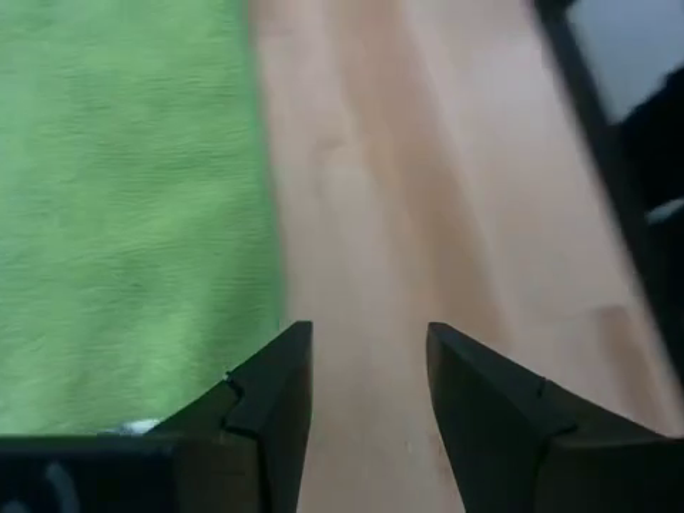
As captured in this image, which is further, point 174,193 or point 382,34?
point 382,34

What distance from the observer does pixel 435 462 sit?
0.141 m

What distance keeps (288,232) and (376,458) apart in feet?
0.242

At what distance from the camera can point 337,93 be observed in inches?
6.62

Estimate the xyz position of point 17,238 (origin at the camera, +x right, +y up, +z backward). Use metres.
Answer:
(-0.090, 0.005, -0.125)

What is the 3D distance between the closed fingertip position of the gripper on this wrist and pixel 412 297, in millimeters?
48

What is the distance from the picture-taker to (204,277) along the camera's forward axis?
136mm

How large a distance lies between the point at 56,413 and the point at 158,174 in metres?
0.073

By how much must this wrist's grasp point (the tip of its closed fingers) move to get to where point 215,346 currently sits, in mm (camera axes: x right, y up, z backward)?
(-43, -6, -22)

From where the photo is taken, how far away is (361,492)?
0.132 metres

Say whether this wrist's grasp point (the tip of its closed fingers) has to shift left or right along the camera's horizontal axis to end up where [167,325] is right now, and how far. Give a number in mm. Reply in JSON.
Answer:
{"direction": "left", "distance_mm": 57}

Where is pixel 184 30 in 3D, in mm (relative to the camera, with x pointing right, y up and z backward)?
(-55, 78, -158)

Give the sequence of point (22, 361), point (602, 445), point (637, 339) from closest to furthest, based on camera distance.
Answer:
point (602, 445)
point (22, 361)
point (637, 339)

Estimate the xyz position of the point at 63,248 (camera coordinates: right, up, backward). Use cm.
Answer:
(-7.9, 0.2, -12.7)

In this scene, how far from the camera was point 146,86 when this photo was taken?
148mm

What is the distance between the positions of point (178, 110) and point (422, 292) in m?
0.100

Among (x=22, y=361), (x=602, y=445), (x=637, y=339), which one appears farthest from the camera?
(x=637, y=339)

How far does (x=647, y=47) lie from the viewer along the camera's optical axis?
226 mm

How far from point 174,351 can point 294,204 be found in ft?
0.192

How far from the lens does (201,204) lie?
0.143m

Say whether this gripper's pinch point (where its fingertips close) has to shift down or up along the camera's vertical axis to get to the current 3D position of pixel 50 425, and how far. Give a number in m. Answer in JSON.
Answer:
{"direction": "down", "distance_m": 0.023}

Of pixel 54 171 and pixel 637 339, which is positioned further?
pixel 637 339

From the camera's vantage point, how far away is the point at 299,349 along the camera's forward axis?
8.7cm

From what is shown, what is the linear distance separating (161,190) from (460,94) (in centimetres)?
12.0

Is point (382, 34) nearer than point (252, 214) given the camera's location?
No

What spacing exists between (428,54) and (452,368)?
5.60 inches

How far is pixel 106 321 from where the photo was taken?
0.125m
